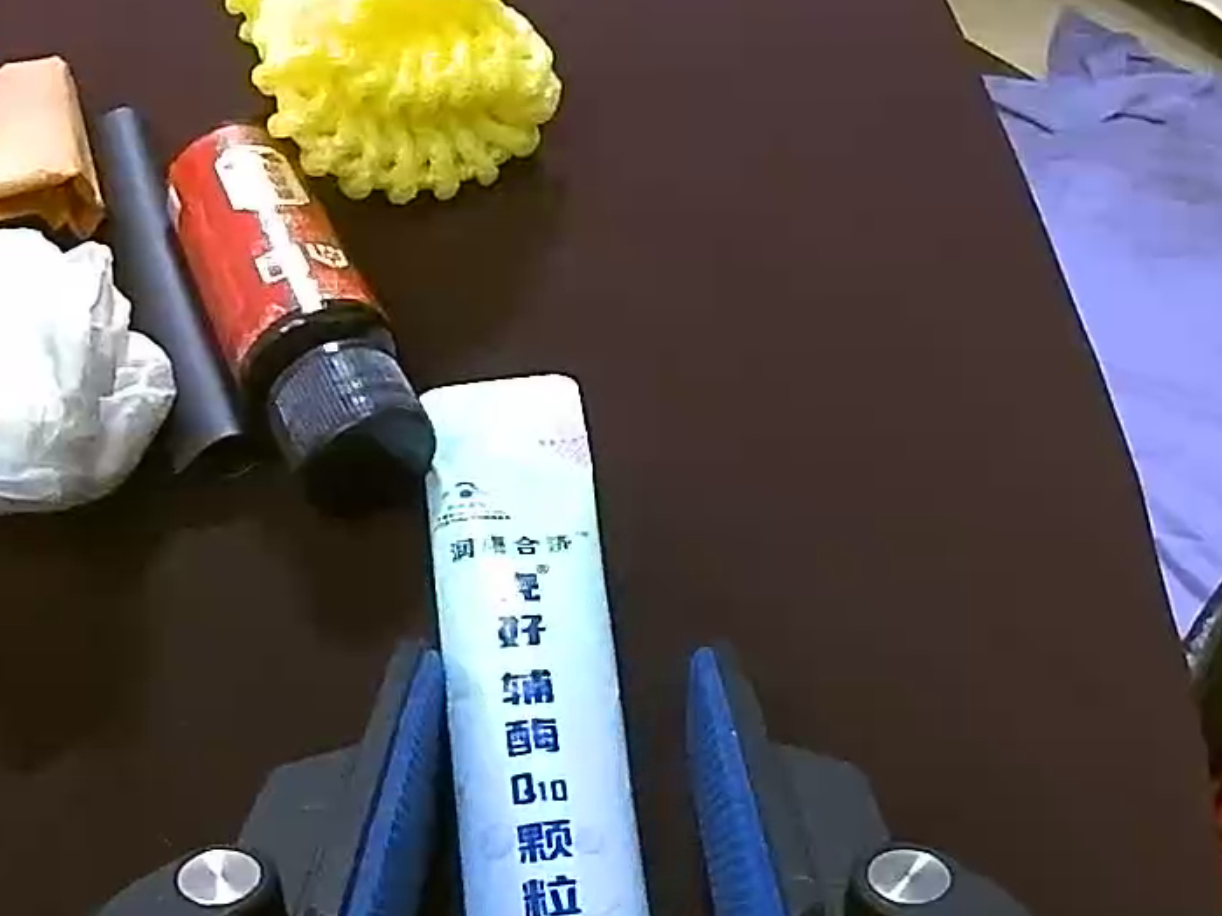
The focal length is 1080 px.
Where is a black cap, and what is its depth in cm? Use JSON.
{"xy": [347, 409], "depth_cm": 13.4}
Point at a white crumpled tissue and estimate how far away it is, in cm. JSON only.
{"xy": [25, 385], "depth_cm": 12.5}
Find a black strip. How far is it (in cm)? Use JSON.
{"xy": [173, 298], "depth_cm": 16.1}
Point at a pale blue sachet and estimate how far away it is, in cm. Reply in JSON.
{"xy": [549, 682], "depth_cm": 11.5}
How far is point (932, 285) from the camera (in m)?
0.174
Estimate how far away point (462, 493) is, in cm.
13.3
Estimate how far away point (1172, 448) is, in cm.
90.2
